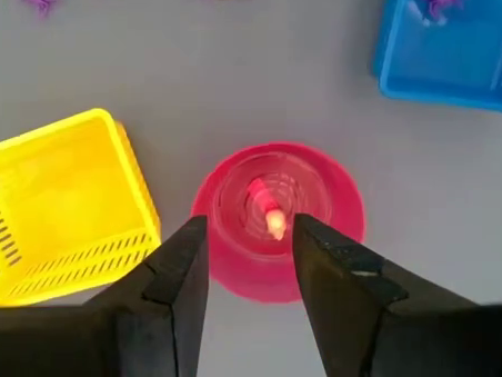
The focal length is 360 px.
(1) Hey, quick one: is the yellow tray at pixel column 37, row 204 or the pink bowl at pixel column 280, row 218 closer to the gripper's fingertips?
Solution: the pink bowl
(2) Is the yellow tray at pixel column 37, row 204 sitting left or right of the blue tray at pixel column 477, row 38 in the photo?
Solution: left
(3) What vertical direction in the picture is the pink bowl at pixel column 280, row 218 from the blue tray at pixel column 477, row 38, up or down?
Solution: down
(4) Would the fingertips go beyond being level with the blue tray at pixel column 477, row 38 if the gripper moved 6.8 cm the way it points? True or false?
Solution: false
